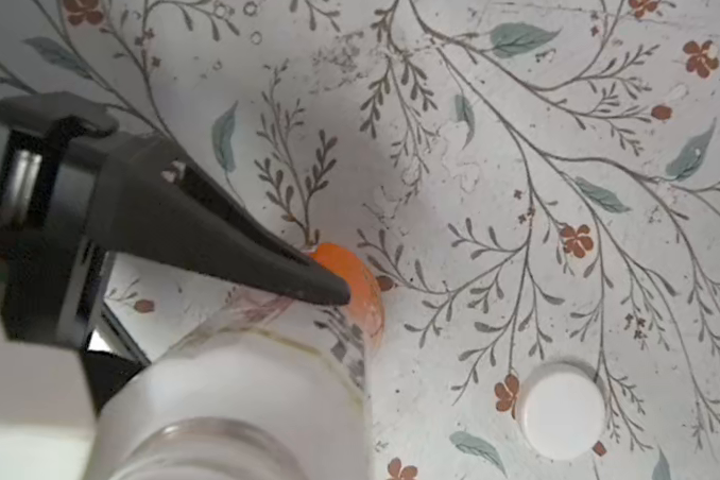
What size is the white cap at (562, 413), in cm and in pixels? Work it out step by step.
Physical size ≈ 4.2 cm
Opposite edges: (537, 368), (583, 451)
Size in the image = √((583 − 537)² + (451 − 368)²) = 95 px
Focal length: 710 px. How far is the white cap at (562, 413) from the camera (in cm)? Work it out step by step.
Distance from the camera = focal length × physical size ÷ size in the image = 710 × 4.2 ÷ 95 = 31.4 cm
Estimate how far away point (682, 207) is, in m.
0.331
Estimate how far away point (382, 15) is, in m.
0.312
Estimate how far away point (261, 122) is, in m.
0.312
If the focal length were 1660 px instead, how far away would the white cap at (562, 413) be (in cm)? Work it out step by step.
Distance from the camera = focal length × physical size ÷ size in the image = 1660 × 4.2 ÷ 95 = 73.4 cm
